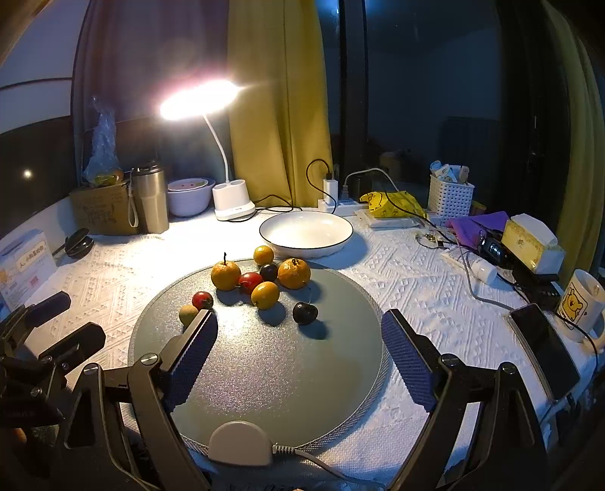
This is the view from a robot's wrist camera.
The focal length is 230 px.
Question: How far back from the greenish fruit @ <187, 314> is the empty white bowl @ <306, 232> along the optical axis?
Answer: 234mm

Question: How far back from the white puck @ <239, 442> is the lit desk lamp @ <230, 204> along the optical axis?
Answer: 450mm

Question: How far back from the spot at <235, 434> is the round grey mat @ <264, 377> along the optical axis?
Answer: 63mm

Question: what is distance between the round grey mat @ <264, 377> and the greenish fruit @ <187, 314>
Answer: 116mm

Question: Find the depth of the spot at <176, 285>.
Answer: 319mm

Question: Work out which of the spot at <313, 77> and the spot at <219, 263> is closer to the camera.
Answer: The spot at <219, 263>

